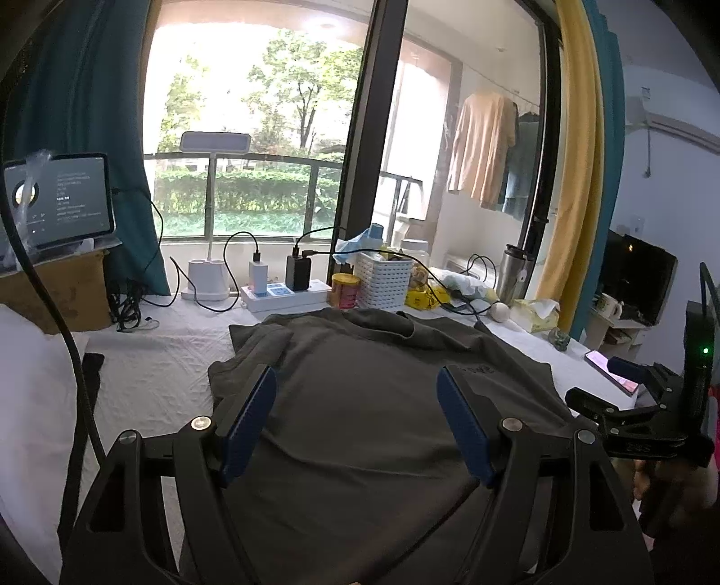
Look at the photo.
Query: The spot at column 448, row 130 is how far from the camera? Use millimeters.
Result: 1893 mm.
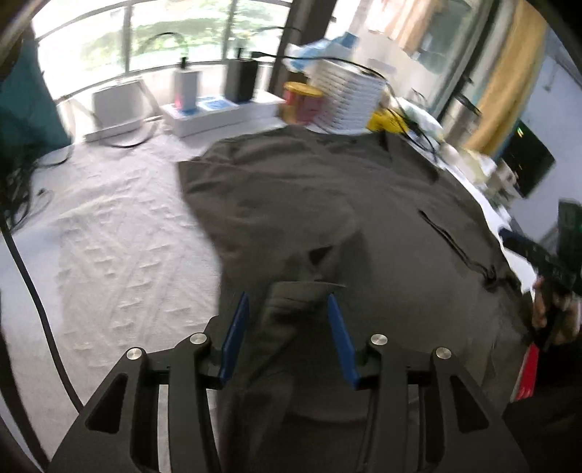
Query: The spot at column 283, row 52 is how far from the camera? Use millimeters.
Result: 311 mm.
